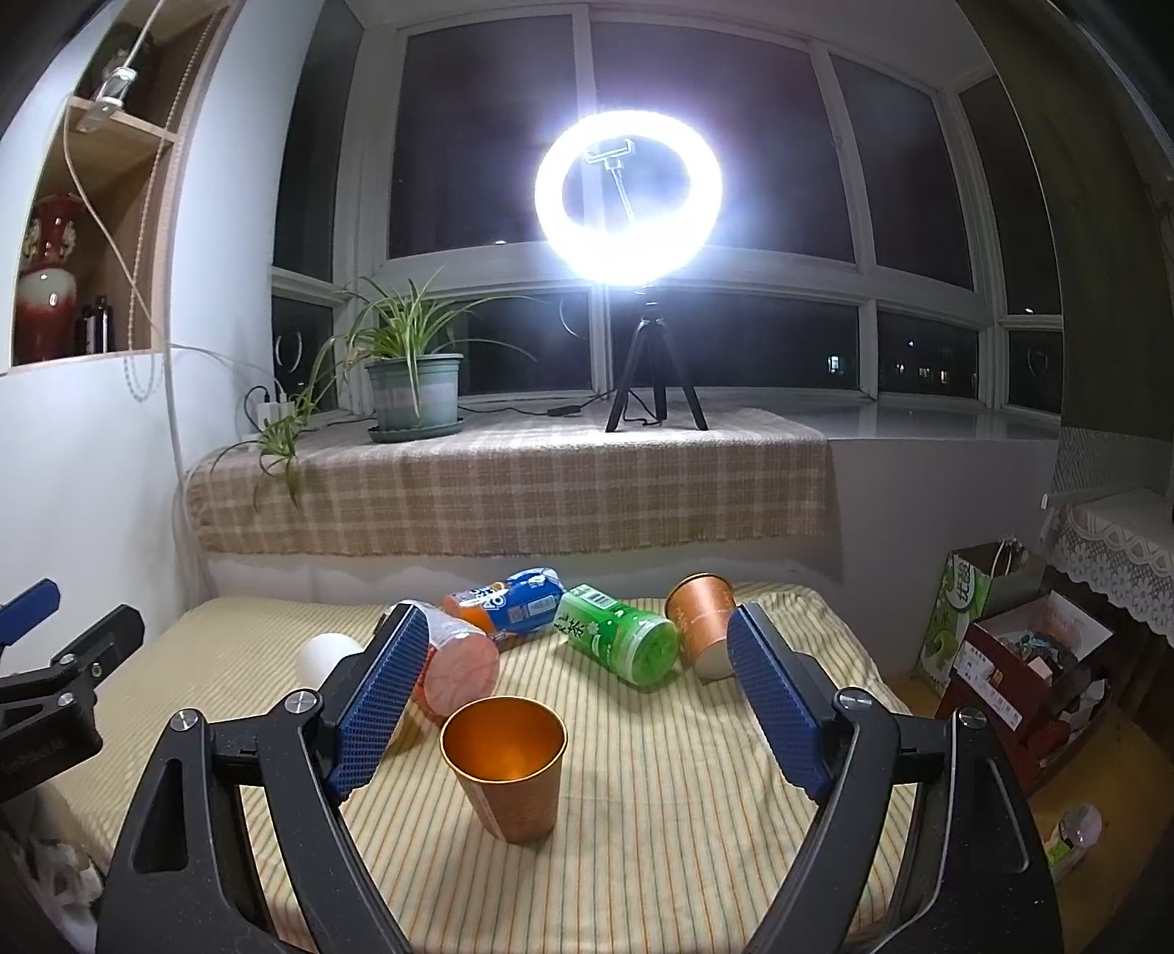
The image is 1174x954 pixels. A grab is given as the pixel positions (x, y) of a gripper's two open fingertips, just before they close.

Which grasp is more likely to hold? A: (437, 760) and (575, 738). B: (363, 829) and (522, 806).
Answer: A

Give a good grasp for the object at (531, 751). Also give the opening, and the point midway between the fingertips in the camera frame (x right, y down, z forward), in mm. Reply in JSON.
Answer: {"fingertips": [[434, 776], [583, 751]], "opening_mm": 90, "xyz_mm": [-41, 163, 225]}

